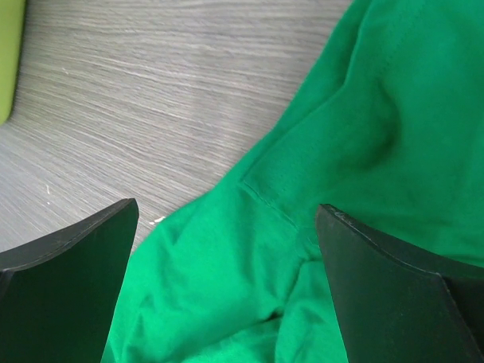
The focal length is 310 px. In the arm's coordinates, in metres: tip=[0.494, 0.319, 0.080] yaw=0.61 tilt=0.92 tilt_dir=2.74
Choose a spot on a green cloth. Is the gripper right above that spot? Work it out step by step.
Green cloth: at (378, 138)
Spot straight below the gripper: (268, 194)
Gap right in the picture ≈ 0.057 m
Gap up in the picture ≈ 0.035 m
Picture right, in the arm's axes = (cos(yaw), sin(yaw)) = (cos(0.61), sin(0.61)) = (0.820, 0.573)
Picture up, in the arm's axes = (-sin(yaw), cos(yaw)) = (-0.573, 0.820)
Move = gap right · picture right + gap up · picture up = 0.057 · (0.820, 0.573) + 0.035 · (-0.573, 0.820) = (0.027, 0.061) m
Target = tip + move = (0.494, 0.319) + (0.027, 0.061) = (0.521, 0.380) m
Length of the move = √(0.027² + 0.061²) = 0.067 m
Lined up (within 0.02 m)? 0.067 ≥ 0.02, so no
